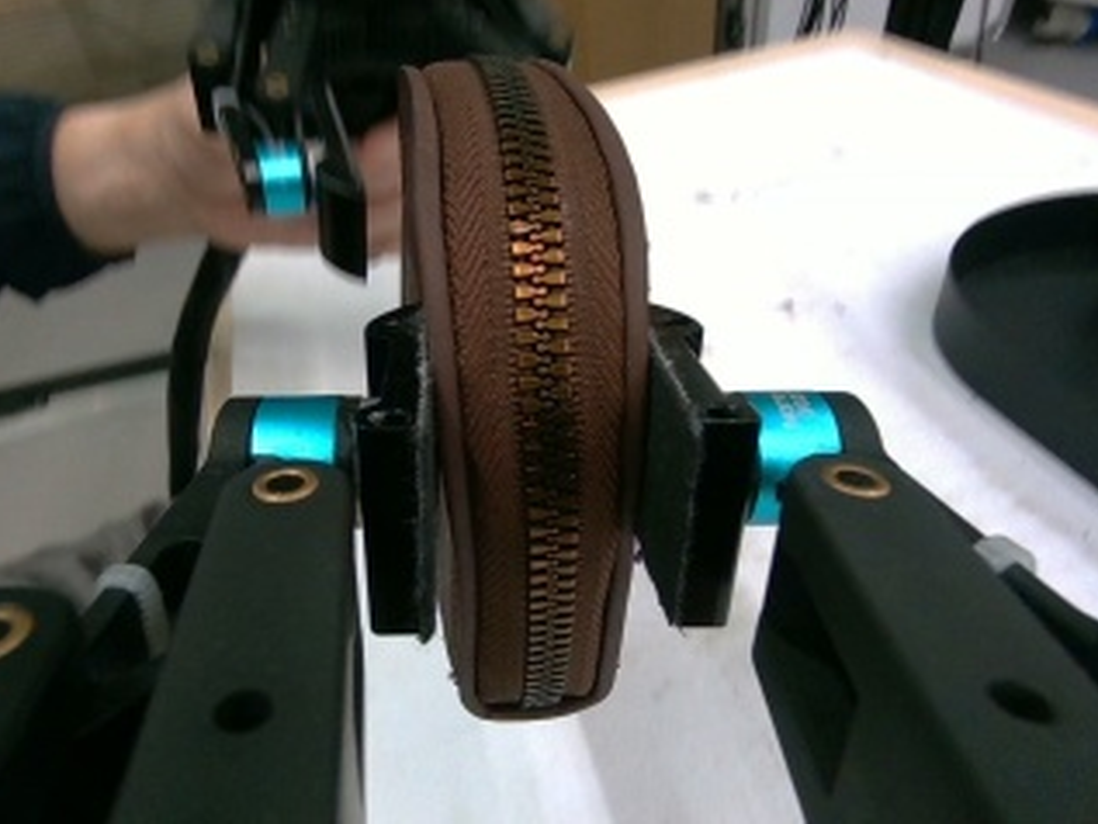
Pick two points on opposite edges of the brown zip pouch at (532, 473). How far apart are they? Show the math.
True size ≈ 9.7 cm
Edges: (520, 65), (540, 716)
Size in the image = √((540 - 520)² + (716 - 65)²) = 651 px
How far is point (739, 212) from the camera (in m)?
0.420
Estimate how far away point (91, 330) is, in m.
1.840
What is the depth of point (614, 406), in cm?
9.6
